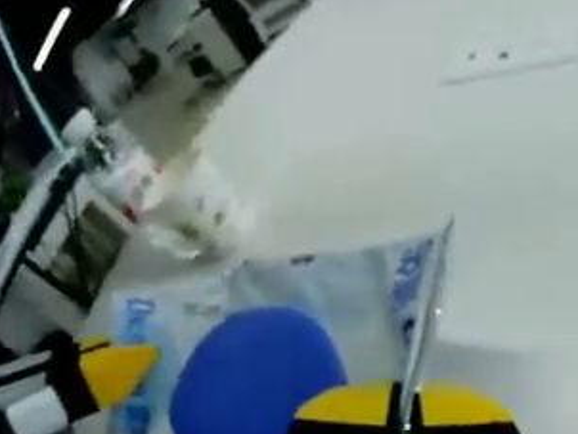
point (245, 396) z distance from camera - 14.8 centimetres.
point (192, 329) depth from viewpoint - 21.6 centimetres.
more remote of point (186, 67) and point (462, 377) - Point (186, 67).
